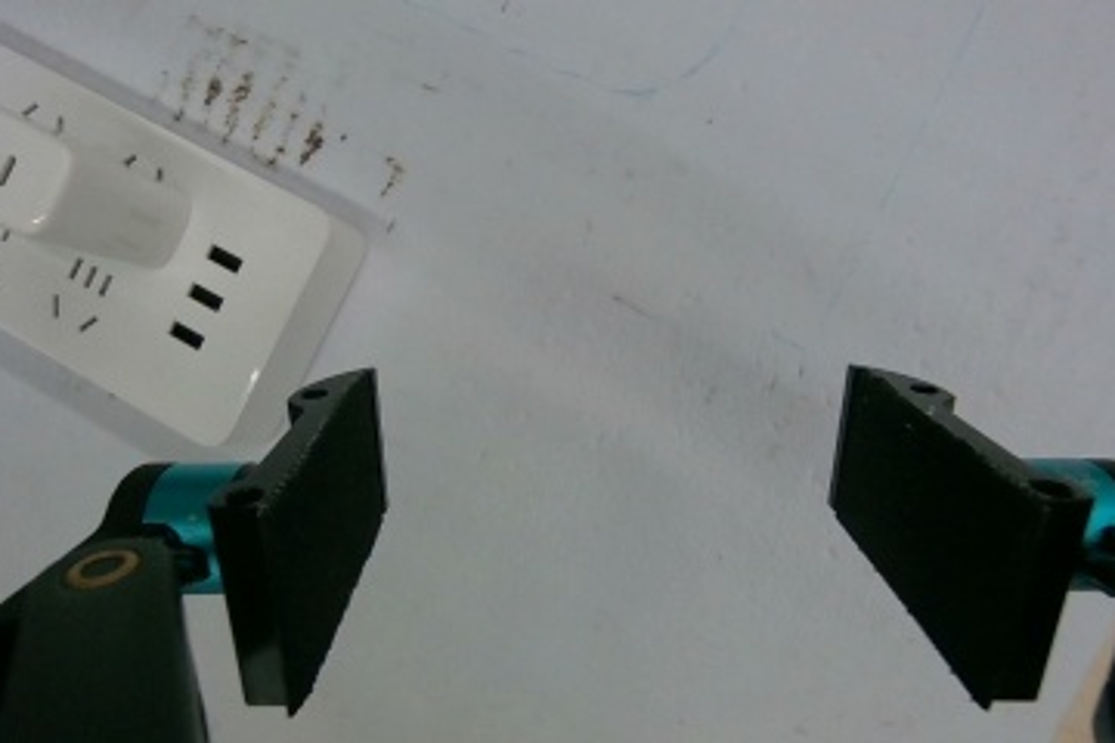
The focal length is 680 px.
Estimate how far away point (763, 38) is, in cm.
23.1
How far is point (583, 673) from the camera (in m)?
0.230
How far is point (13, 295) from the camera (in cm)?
22.8
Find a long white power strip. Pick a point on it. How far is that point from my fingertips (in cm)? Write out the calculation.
Where the fingertips would meet: at (591, 410), depth: about 11.2 cm
Long white power strip: at (122, 249), depth: about 20.6 cm
Forward = object depth - fingertip depth = 20.6 - 11.2 = 9.4 cm
Right of the fingertips: about -13.7 cm
Down from the fingertips: about -4.4 cm
Straight-line distance = sqrt(forward^2 + right^2 + down^2) = sqrt(9.4^2 + (-13.7)^2 + (-4.4)^2) = 17.2 cm
